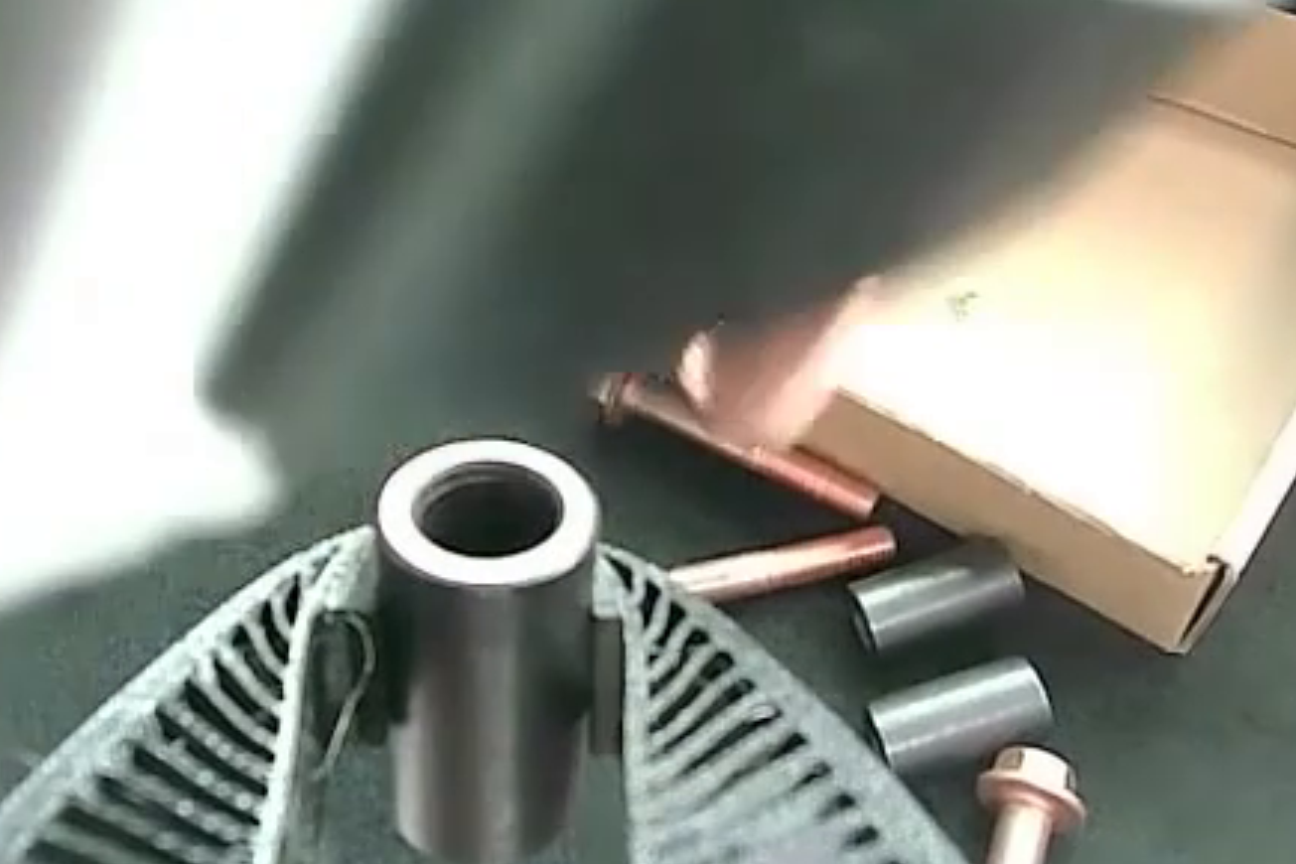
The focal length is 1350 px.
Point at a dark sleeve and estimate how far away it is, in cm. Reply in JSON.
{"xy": [484, 653], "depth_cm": 11.9}
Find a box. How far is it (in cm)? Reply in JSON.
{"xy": [1187, 376], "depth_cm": 33.9}
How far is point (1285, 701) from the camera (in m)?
0.292
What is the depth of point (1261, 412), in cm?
33.0
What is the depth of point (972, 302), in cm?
36.7
